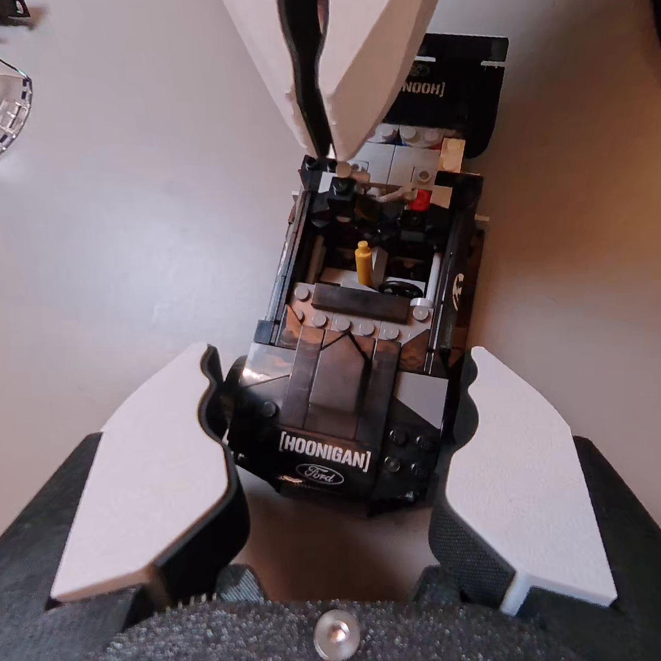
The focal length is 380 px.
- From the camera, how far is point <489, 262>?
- 152 millimetres
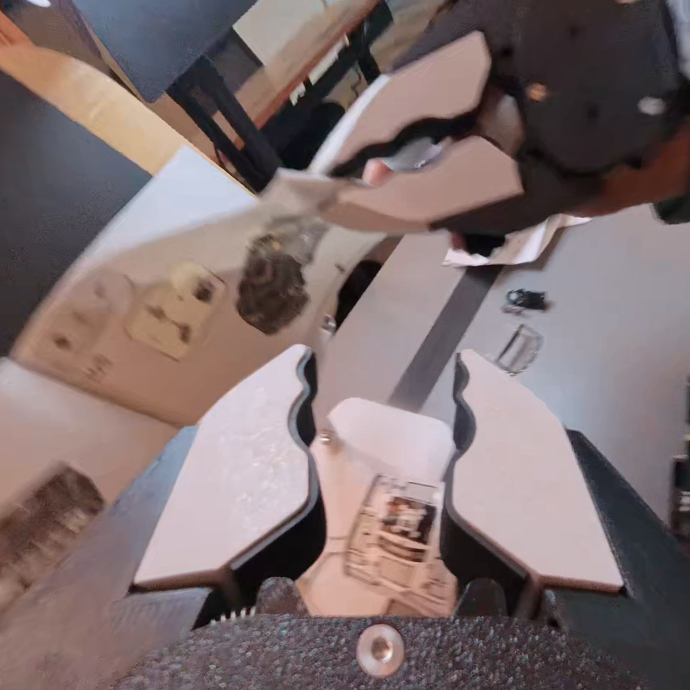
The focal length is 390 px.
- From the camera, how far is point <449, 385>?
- 393 millimetres
